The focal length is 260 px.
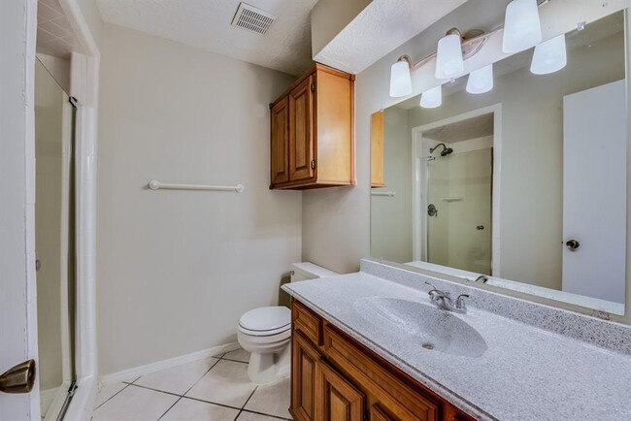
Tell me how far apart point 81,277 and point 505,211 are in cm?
223

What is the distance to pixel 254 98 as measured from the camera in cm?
228

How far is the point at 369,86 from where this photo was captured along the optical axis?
1.69m

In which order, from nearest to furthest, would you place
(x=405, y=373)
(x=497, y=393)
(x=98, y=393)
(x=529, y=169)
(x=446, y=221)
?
1. (x=497, y=393)
2. (x=405, y=373)
3. (x=529, y=169)
4. (x=446, y=221)
5. (x=98, y=393)

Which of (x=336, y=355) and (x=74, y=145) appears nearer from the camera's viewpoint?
(x=336, y=355)

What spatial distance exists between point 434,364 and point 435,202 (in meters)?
0.87

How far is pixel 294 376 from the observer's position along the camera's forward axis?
135cm

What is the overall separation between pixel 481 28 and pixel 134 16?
2043 millimetres

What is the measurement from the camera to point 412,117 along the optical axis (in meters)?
1.48

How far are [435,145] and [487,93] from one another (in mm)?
315

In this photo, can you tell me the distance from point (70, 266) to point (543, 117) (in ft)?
7.95

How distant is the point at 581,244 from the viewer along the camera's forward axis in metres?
0.91

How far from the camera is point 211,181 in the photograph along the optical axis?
6.88 feet

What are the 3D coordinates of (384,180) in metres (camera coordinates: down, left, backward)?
(-0.18, -0.43, -1.63)

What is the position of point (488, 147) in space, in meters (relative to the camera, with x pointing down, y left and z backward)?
(-0.27, -0.75, -1.13)

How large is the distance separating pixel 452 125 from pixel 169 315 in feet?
7.43

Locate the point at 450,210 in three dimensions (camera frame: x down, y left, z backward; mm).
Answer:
(2, -673, -1295)

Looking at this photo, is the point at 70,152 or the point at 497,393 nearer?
the point at 497,393

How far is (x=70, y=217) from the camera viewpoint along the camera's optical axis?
150 centimetres

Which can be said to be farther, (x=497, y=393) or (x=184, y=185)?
(x=184, y=185)

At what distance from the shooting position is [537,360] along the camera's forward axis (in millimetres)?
721

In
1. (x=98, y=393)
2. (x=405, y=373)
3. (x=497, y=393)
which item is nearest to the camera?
(x=497, y=393)

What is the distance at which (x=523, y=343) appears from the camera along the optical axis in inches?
31.9
